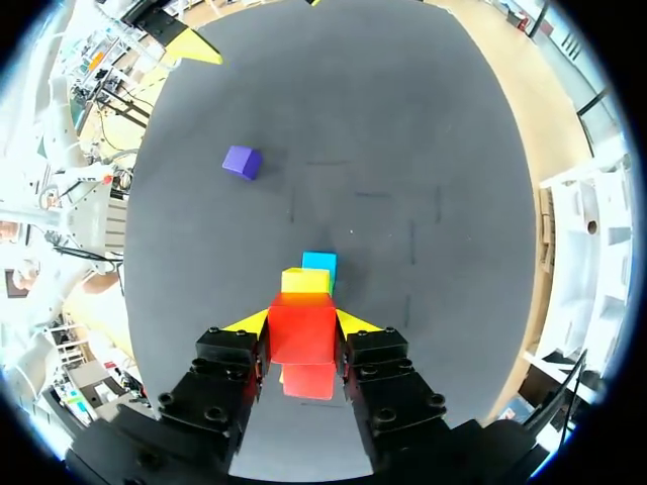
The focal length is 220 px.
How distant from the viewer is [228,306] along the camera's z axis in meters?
0.24

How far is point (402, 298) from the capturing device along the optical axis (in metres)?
0.21

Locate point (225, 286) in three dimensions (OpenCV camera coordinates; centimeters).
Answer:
(-10.3, 6.3, 24.4)

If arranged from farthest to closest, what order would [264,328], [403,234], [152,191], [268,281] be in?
[152,191], [268,281], [403,234], [264,328]

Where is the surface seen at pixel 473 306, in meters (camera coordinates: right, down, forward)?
(0.195, 0.085, 0.189)

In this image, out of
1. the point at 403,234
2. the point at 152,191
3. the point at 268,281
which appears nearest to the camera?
the point at 403,234

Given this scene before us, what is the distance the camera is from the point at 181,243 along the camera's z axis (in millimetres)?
261

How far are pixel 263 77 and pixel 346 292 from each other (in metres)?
0.33

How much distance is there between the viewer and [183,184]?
0.875ft

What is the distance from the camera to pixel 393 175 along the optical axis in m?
0.22

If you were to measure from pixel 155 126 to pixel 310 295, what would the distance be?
0.43 metres

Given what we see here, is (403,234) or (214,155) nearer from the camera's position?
(403,234)

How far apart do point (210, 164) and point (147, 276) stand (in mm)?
213

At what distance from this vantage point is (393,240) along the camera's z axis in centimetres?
21.4

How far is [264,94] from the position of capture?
0.25m

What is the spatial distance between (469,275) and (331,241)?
0.557 ft

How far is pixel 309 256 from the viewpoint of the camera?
199mm

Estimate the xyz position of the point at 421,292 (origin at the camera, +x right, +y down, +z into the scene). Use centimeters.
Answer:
(12.1, 6.2, 20.4)

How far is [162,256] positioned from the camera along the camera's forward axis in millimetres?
268

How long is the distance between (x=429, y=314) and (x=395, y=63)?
0.35 meters

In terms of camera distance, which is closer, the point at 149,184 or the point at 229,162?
the point at 229,162

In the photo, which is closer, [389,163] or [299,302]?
[299,302]

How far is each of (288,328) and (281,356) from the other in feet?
0.05
